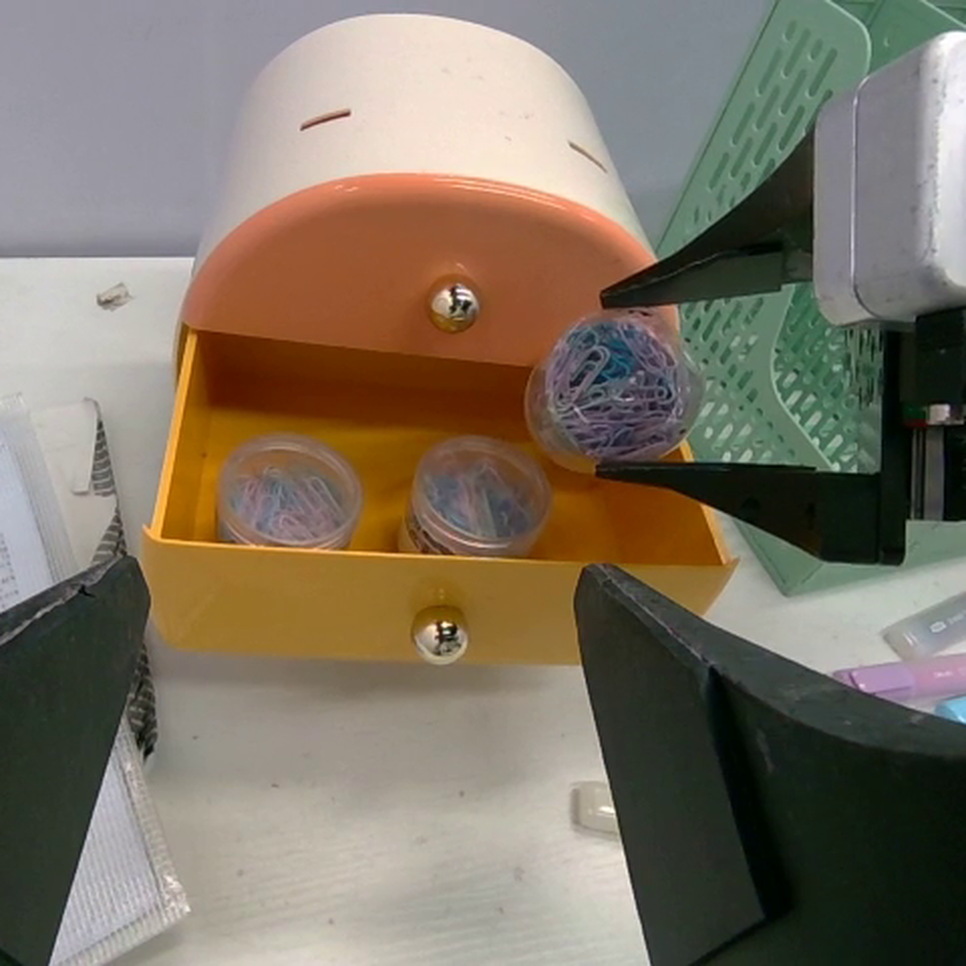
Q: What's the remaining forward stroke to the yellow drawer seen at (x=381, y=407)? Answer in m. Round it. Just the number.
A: 0.22
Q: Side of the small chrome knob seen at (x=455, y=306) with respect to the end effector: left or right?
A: right
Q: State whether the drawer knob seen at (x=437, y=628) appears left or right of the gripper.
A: right
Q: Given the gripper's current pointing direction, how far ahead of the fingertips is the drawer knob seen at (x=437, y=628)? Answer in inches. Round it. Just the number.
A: 3
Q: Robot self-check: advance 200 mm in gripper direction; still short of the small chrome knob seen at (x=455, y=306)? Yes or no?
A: no
